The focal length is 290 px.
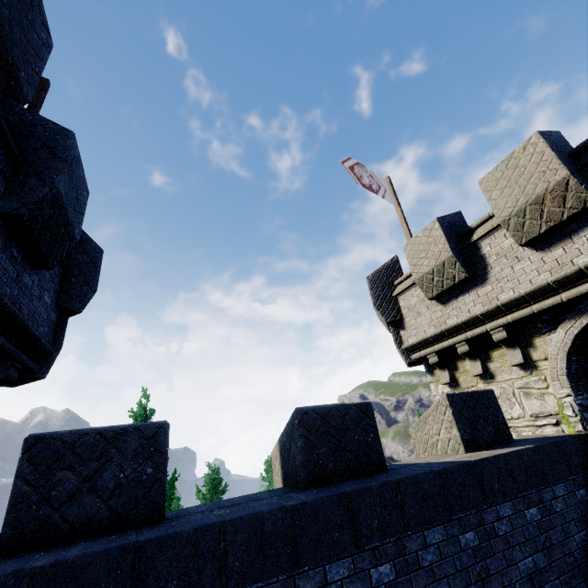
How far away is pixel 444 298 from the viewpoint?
26.3 ft

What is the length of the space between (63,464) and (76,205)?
3.99 metres

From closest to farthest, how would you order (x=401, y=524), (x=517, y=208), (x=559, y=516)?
1. (x=401, y=524)
2. (x=559, y=516)
3. (x=517, y=208)

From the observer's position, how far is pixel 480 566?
11.5ft

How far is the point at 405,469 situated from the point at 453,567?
1.04 meters

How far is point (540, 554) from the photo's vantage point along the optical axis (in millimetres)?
3889

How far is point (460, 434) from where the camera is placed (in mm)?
5074

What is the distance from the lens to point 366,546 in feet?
10.3

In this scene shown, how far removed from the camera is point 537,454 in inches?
184

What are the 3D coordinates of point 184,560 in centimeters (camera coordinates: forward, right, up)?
(254, -95, -231)

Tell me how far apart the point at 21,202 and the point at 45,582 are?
4.05 m

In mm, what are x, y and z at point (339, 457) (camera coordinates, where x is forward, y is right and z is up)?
(4086, 632, -2279)

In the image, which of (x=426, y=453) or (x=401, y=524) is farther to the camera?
(x=426, y=453)

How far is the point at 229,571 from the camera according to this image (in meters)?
2.62

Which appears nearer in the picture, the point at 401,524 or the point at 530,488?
the point at 401,524

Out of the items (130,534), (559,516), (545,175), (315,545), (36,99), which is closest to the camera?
(130,534)

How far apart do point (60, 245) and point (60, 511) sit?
12.3 feet

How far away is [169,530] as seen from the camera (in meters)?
2.65

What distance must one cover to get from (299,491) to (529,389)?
19.2ft

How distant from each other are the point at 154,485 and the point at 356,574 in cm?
229

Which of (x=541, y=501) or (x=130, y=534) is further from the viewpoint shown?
(x=541, y=501)

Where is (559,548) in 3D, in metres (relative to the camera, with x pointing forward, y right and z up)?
(4.04, 3.65, -3.50)

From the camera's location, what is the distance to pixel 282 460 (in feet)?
14.6
